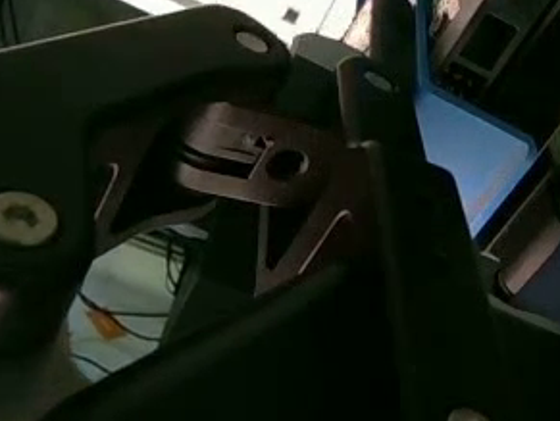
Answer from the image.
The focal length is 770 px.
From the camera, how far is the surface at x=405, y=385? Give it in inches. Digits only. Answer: 2.8
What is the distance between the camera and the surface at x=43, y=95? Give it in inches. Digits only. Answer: 3.5
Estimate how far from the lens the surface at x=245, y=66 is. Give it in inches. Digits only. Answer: 4.2
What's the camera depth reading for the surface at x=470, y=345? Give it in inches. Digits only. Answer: 3.1
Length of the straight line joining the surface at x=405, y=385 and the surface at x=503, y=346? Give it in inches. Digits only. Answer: 0.8
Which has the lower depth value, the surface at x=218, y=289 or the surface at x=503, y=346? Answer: surface at x=503, y=346
